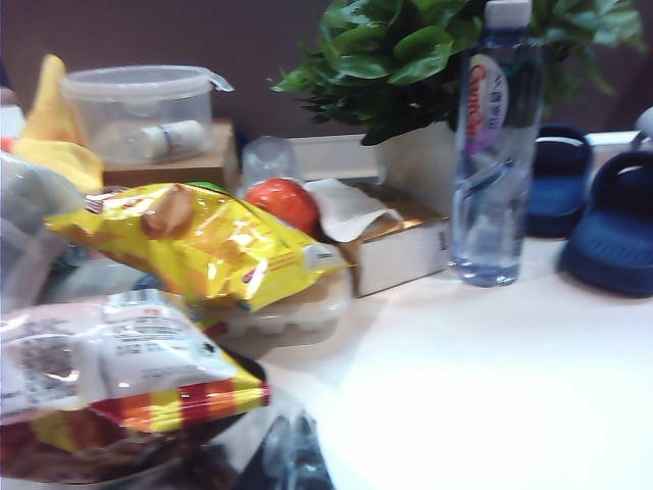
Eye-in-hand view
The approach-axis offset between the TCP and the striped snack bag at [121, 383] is 6.9 cm.
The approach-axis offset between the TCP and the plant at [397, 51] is 32.3 cm.
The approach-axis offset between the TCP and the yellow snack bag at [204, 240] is 21.5 cm.
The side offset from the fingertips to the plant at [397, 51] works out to 5.2 cm to the right.
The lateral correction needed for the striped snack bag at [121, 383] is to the left.
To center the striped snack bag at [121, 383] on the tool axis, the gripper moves 7.9 cm to the left and 6.7 cm down.
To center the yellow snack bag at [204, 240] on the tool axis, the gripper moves 8.5 cm to the left and 8.7 cm down.
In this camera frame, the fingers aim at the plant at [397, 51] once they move up.
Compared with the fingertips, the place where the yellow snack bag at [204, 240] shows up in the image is higher.
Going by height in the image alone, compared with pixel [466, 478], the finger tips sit higher.
